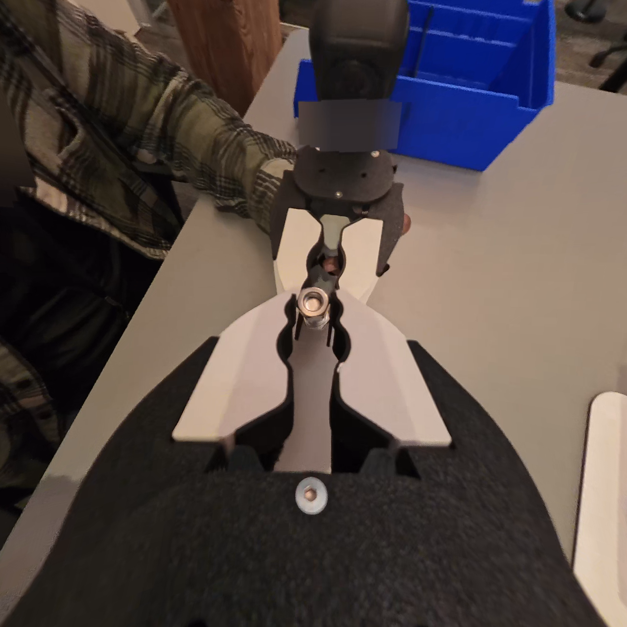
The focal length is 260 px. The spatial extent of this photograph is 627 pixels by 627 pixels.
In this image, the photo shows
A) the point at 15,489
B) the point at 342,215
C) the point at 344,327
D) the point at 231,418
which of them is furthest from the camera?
the point at 15,489

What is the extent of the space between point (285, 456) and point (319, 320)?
185 mm

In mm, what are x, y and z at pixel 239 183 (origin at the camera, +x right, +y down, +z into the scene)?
(-89, -157, 317)

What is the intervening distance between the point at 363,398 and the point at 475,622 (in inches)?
1.66

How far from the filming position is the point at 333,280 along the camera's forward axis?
12.84 inches

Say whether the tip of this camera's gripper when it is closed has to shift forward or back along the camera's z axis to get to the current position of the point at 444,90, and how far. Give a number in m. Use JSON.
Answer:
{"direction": "forward", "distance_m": 0.147}

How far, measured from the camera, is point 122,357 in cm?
29.9

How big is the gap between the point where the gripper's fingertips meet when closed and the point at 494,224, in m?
0.34

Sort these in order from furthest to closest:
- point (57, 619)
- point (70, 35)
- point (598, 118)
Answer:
point (598, 118), point (70, 35), point (57, 619)

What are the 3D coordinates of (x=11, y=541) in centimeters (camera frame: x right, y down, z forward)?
(-28.2, 21.3, 24.6)

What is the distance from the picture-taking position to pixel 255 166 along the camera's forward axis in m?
0.30

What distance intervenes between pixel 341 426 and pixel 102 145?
414 millimetres

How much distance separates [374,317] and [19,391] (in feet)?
1.36

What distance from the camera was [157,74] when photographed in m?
0.30

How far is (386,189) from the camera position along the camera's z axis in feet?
0.60

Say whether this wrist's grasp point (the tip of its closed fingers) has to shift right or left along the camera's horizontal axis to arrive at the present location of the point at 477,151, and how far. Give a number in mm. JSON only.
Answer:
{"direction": "right", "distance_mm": 220}

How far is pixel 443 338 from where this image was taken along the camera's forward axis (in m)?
0.31

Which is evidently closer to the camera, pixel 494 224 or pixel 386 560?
pixel 386 560

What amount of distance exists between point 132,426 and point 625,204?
59.4 cm

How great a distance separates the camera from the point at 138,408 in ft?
0.23

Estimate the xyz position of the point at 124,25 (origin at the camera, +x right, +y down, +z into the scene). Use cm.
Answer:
(-114.8, -174.9, 159.9)

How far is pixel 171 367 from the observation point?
0.30 metres

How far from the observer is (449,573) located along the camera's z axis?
1.59 inches

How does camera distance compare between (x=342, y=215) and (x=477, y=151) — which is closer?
(x=342, y=215)

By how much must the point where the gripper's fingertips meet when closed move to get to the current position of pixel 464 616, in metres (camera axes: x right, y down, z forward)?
(0.021, 0.052, -0.107)

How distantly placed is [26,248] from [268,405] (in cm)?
35.3

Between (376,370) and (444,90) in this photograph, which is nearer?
(376,370)
